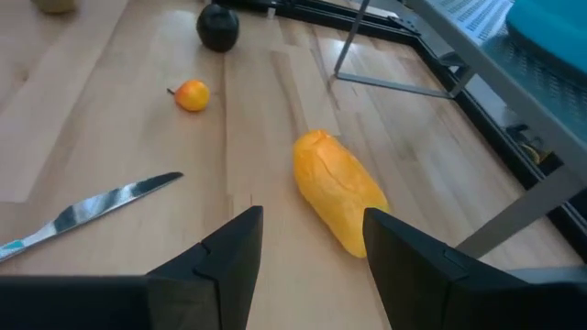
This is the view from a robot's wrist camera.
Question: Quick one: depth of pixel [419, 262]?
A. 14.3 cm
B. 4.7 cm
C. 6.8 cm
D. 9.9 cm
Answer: C

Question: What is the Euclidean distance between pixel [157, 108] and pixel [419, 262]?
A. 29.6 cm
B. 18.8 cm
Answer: A

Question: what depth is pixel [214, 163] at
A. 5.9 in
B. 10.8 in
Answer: B

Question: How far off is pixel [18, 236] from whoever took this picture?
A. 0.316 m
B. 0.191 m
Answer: B

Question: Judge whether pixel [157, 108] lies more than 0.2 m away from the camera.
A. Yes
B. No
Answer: A

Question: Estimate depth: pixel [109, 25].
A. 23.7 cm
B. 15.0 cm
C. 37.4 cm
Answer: C

